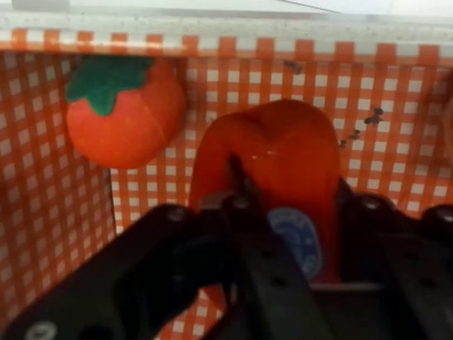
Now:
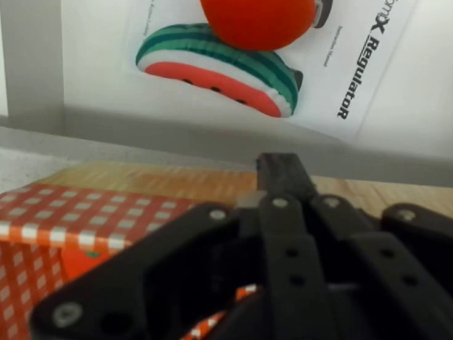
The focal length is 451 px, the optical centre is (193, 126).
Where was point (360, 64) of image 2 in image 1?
out of view
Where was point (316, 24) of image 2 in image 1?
out of view
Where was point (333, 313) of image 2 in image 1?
on the gripper
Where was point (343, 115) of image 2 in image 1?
out of view
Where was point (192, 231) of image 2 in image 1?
on the gripper
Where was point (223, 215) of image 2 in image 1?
on the gripper
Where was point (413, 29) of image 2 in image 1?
out of view
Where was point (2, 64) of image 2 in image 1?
out of view
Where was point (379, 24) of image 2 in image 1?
out of view
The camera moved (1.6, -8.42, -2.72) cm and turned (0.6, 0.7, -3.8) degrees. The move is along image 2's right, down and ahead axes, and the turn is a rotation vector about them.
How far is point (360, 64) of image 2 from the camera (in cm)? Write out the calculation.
Same point in image 1: out of view, so can't triangulate
Estimated depth ≈ 37.1 cm
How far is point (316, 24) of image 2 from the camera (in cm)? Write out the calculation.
Same point in image 1: out of view, so can't triangulate
Estimated depth ≈ 36.5 cm
